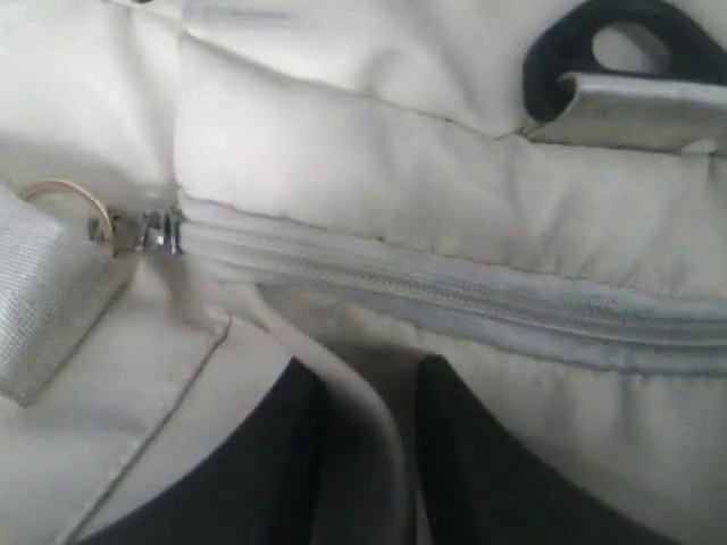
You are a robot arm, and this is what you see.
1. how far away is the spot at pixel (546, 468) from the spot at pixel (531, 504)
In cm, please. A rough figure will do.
1 cm
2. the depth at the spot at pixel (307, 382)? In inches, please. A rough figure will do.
4 in
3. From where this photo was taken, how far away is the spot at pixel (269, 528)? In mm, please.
62 mm
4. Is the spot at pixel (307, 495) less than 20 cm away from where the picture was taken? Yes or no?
yes
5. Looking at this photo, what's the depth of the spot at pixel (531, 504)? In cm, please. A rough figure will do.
7 cm
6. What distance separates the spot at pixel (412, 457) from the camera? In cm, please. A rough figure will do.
12 cm
